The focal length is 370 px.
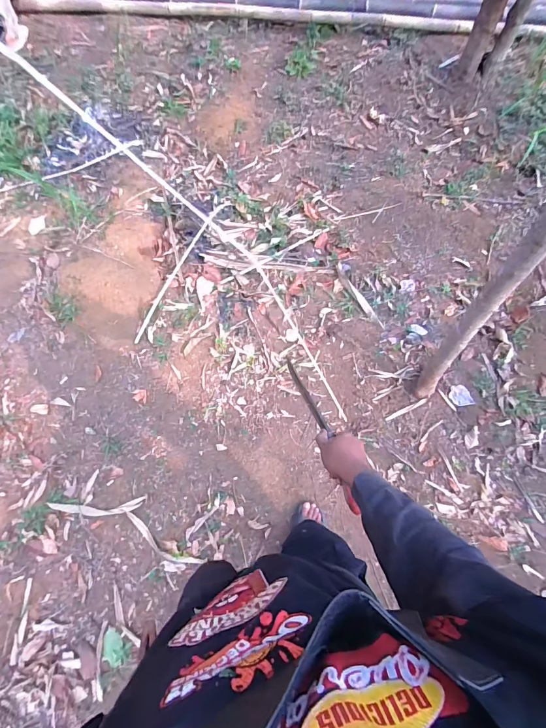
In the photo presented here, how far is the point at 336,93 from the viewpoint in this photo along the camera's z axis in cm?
216.0

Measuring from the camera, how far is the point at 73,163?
1949 millimetres

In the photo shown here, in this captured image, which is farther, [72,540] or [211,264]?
[211,264]

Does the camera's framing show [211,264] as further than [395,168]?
No

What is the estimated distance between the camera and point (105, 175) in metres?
1.913

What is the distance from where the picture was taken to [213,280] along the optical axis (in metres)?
1.715

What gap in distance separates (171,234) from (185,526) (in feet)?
4.297

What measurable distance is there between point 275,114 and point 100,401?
1.864m

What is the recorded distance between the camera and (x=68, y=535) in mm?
1354

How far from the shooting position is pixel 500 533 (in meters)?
1.289

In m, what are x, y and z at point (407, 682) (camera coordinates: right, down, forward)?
(0.073, 0.172, 0.197)

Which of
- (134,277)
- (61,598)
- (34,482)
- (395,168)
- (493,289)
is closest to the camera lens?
(493,289)

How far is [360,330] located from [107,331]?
1123 mm

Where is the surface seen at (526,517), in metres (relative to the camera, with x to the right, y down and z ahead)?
(0.903, 0.547, 1.303)

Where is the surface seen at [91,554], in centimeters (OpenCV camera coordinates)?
(-66.4, 69.5, 133.2)

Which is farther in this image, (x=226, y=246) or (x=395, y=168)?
(x=395, y=168)

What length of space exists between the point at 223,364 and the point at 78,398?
2.042ft

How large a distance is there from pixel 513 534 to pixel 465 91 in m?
2.378

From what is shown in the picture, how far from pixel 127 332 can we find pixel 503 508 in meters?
1.640

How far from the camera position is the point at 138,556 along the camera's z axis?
1330 millimetres

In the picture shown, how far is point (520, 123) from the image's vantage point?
201.1 cm

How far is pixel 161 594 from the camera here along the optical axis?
1288mm

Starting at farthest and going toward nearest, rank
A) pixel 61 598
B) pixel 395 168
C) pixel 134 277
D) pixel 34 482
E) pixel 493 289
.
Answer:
pixel 395 168, pixel 134 277, pixel 34 482, pixel 61 598, pixel 493 289
